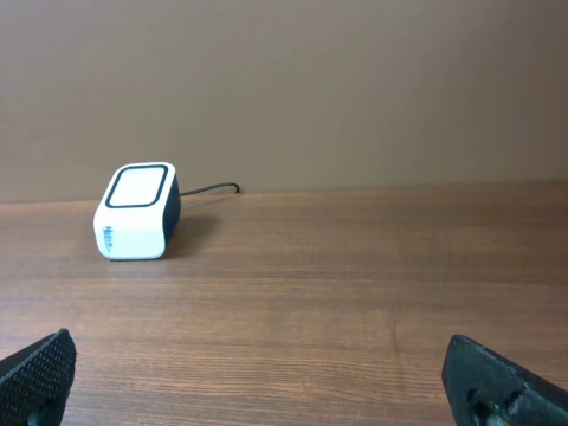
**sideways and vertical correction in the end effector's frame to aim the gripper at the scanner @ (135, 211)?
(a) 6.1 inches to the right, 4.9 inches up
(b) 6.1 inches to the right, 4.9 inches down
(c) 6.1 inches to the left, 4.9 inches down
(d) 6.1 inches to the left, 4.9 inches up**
c

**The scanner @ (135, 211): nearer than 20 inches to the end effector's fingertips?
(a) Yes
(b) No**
a

